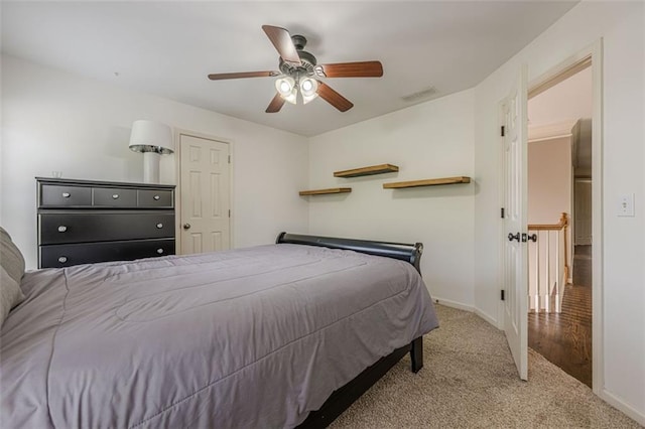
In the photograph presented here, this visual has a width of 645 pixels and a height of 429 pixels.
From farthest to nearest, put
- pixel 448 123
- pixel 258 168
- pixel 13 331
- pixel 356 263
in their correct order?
pixel 258 168 > pixel 448 123 > pixel 356 263 > pixel 13 331

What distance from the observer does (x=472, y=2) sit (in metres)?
1.82

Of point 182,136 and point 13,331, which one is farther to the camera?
point 182,136

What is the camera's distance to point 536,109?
3594mm

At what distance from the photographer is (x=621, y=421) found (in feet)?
4.82

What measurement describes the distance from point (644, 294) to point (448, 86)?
8.00ft

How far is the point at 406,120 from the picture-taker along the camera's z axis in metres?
3.64

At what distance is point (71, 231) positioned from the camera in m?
2.26

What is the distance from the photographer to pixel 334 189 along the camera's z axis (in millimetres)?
4262

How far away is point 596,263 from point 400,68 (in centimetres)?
218

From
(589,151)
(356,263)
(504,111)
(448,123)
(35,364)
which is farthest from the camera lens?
(589,151)

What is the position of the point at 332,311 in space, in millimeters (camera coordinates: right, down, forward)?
(44, 443, 1249)

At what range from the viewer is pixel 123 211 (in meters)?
2.51

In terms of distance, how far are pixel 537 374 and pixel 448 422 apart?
3.02ft

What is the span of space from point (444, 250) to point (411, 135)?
153 centimetres

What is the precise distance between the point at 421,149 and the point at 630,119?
2045 millimetres

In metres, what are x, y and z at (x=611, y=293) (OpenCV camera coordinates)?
(1.70, 0.47, 1.61)

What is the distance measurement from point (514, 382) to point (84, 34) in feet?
13.2

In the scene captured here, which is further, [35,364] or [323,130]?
[323,130]

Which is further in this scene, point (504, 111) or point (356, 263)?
point (504, 111)

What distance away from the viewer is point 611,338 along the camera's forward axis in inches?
63.4

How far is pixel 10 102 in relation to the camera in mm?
2424

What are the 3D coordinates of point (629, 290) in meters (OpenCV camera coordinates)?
(1.71, 0.42, 1.52)
